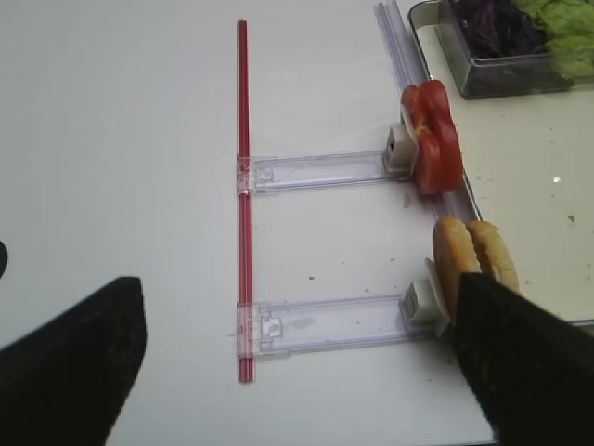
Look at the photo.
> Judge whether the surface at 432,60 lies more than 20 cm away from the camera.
yes
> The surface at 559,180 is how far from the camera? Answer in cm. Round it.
about 39 cm
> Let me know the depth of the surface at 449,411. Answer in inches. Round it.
about 12 in
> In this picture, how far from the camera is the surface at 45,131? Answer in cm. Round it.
about 45 cm
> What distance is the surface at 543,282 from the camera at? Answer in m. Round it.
about 0.34 m
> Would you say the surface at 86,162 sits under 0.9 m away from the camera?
yes
